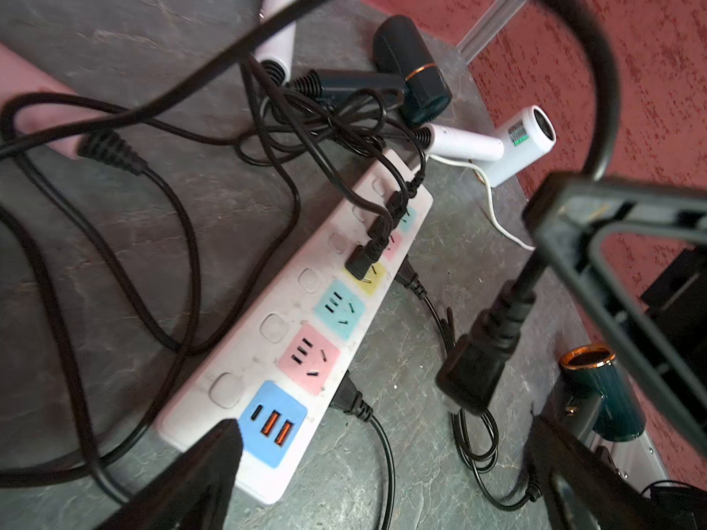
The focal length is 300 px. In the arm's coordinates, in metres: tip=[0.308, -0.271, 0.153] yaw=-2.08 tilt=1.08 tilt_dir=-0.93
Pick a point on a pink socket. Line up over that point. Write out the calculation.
Pink socket: at (308, 358)
Going straight down, the gripper lands at: (271, 429)
Error right in the picture ≈ 0.018 m
Error up in the picture ≈ 0.040 m
Picture right, in the arm's axes = (cos(yaw), sin(yaw)) = (cos(-2.08), sin(-2.08)) = (-0.487, -0.873)
Picture up, in the arm's axes = (-sin(yaw), cos(yaw)) = (0.873, -0.487)
Move = error right × picture right + error up × picture up = 0.018 × (-0.487, -0.873) + 0.040 × (0.873, -0.487) = (0.026, -0.035) m
Target = tip + move = (0.308, -0.271) + (0.026, -0.035) = (0.334, -0.306) m
Distance to move = √(0.026² + (-0.035)²) = 0.044 m
Already lined up (within 0.02 m)? 0.044 ≥ 0.02, so no
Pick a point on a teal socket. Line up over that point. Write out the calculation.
Teal socket: at (338, 312)
Going straight down, the gripper lands at: (271, 429)
Error right in the picture ≈ 0.037 m
Error up in the picture ≈ 0.073 m
Picture right, in the arm's axes = (cos(yaw), sin(yaw)) = (cos(-2.08), sin(-2.08)) = (-0.487, -0.873)
Picture up, in the arm's axes = (-sin(yaw), cos(yaw)) = (0.873, -0.487)
Move = error right × picture right + error up × picture up = 0.037 × (-0.487, -0.873) + 0.073 × (0.873, -0.487) = (0.046, -0.068) m
Target = tip + move = (0.308, -0.271) + (0.046, -0.068) = (0.354, -0.339) m
Distance to move = √(0.046² + (-0.068)²) = 0.082 m
Already lined up (within 0.02 m)? 0.082 ≥ 0.02, so no
